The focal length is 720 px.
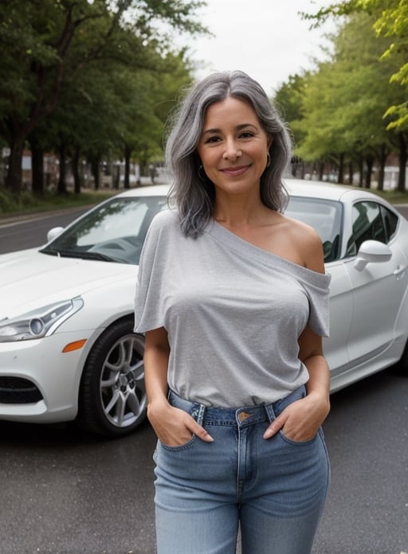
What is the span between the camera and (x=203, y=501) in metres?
1.80

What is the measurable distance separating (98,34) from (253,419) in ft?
100

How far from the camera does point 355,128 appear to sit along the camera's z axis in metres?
37.5

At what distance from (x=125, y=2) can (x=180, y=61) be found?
69.1 ft

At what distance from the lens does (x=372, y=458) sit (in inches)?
168

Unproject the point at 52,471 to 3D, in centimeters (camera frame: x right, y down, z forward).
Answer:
(-83, 107, 397)

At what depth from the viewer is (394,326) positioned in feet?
18.0

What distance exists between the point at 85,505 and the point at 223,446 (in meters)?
2.00

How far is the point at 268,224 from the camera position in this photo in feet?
6.55

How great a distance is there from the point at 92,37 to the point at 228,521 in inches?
1216

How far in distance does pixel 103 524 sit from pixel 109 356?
49.5 inches

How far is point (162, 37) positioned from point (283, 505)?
103 ft

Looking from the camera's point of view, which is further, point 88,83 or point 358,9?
point 88,83

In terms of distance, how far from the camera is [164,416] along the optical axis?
6.04ft

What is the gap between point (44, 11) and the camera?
27438mm

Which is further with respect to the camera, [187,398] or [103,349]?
[103,349]

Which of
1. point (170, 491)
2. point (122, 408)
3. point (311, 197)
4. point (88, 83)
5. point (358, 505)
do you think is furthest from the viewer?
point (88, 83)

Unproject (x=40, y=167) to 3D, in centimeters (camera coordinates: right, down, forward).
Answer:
(-859, -575, 3781)

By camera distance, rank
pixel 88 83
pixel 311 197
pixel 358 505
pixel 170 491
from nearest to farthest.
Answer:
pixel 170 491 < pixel 358 505 < pixel 311 197 < pixel 88 83

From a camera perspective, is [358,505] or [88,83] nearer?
[358,505]

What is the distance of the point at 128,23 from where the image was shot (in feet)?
96.3

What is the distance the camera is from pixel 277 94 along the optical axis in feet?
256

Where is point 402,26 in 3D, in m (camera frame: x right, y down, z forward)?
(2.56, -3.24, 9.32)
